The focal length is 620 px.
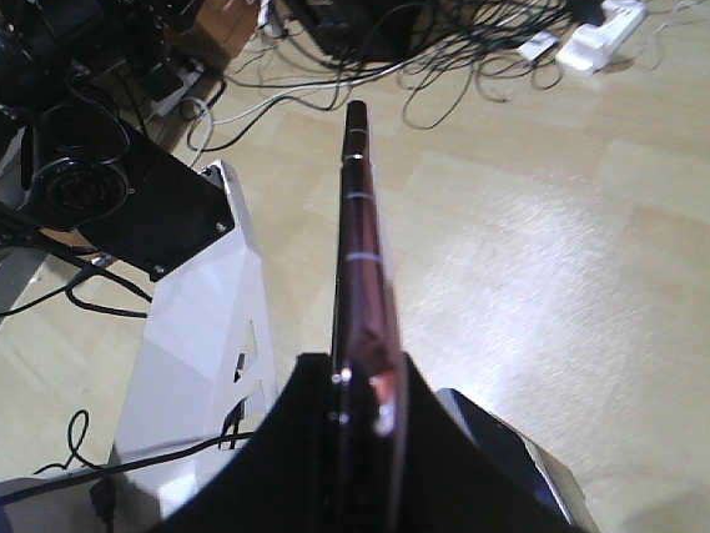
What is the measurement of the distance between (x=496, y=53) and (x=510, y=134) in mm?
250

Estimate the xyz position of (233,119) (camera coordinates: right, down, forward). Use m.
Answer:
(-0.350, -0.428, 1.793)

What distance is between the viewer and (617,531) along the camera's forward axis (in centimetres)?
86.4

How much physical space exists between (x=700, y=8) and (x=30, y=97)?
137.5cm

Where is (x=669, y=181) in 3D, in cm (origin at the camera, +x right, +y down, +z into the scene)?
(59.1, -16.0, 117.2)

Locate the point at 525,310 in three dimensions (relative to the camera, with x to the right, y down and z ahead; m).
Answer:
(0.294, 0.075, 1.068)

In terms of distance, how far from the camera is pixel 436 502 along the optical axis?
0.062 m

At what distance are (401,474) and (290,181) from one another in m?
1.553

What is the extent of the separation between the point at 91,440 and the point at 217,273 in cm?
108.3

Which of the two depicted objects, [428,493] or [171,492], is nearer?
[428,493]

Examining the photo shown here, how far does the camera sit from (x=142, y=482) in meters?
0.553

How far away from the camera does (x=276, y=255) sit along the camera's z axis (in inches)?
58.76

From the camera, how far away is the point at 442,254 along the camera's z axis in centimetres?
120.9

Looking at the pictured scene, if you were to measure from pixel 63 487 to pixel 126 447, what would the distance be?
71mm

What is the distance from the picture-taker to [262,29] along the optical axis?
1932mm

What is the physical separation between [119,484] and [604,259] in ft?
2.657

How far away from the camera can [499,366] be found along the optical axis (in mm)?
1051

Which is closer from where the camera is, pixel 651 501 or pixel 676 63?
pixel 651 501

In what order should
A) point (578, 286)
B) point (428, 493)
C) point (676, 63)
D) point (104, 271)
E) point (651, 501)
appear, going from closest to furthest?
point (428, 493), point (104, 271), point (651, 501), point (578, 286), point (676, 63)

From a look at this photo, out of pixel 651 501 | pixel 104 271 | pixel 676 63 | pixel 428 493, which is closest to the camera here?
pixel 428 493

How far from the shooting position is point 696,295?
3.503 ft

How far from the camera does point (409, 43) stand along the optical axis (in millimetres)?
1604

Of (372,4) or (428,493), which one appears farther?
(372,4)
